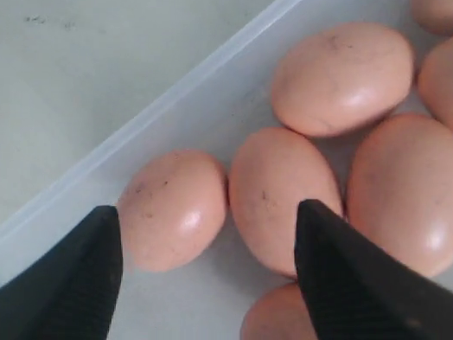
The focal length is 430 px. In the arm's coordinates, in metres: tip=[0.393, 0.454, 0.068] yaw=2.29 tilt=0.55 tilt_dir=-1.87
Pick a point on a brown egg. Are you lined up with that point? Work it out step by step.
Brown egg: at (411, 186)
Spot straight below the gripper: (240, 216)
Offset right in the picture ≈ 0.059 m
Offset up in the picture ≈ 0.013 m
Picture right, in the arm's axes = (cos(yaw), sin(yaw)) = (cos(2.29), sin(2.29)) = (-0.659, 0.752)
Picture up, in the arm's axes = (-sin(yaw), cos(yaw)) = (-0.752, -0.659)
Move = offset right × picture right + offset up × picture up = 0.059 × (-0.659, 0.752) + 0.013 × (-0.752, -0.659) = (-0.049, 0.036) m
Target = tip + move = (0.393, 0.454) + (-0.049, 0.036) = (0.344, 0.490) m
Length of the move = √((-0.049)² + 0.036²) = 0.061 m
Lined up (within 0.02 m)? 0.061 ≥ 0.02, so no
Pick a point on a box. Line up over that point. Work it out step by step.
Box: at (217, 105)
Spot straight below the gripper: (240, 216)
Offset right in the picture ≈ -0.022 m
Offset up in the picture ≈ 0.048 m
Picture right, in the arm's axes = (cos(yaw), sin(yaw)) = (cos(2.29), sin(2.29)) = (-0.659, 0.752)
Picture up, in the arm's axes = (-sin(yaw), cos(yaw)) = (-0.752, -0.659)
Move = offset right × picture right + offset up × picture up = -0.022 × (-0.659, 0.752) + 0.048 × (-0.752, -0.659) = (-0.022, -0.048) m
Target = tip + move = (0.393, 0.454) + (-0.022, -0.048) = (0.371, 0.406) m
Length of the move = √((-0.022)² + (-0.048)²) = 0.053 m
Lined up to begin with (within 0.02 m)? 0.053 ≥ 0.02, so no
